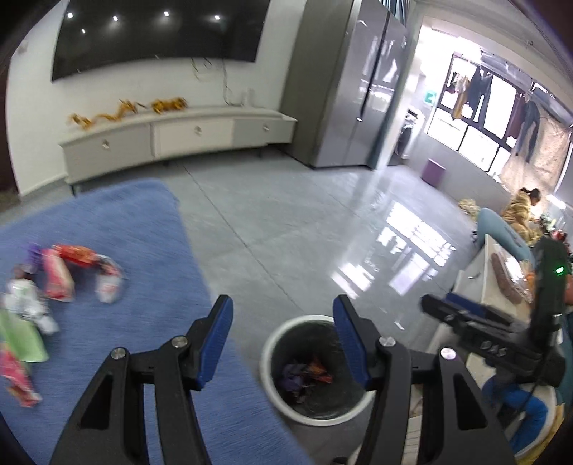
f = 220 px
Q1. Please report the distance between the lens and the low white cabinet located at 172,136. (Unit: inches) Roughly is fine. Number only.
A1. 47

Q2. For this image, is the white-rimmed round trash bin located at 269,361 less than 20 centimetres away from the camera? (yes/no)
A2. No.

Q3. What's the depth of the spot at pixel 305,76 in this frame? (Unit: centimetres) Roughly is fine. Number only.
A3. 149

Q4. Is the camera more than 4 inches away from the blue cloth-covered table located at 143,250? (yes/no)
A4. Yes.

